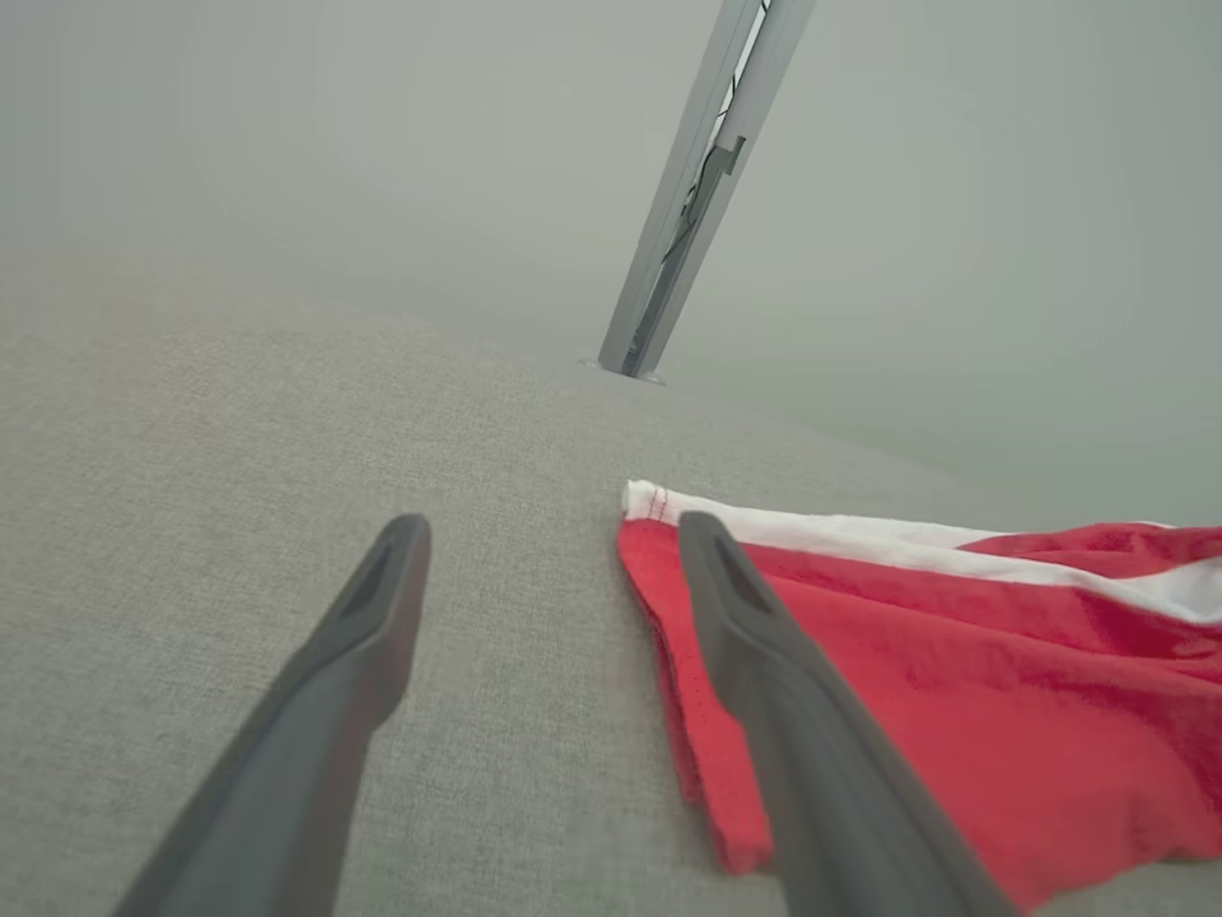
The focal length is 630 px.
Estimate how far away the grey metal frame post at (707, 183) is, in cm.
61.2
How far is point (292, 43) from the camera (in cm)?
54.8
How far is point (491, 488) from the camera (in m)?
0.276
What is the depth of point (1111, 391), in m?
0.685
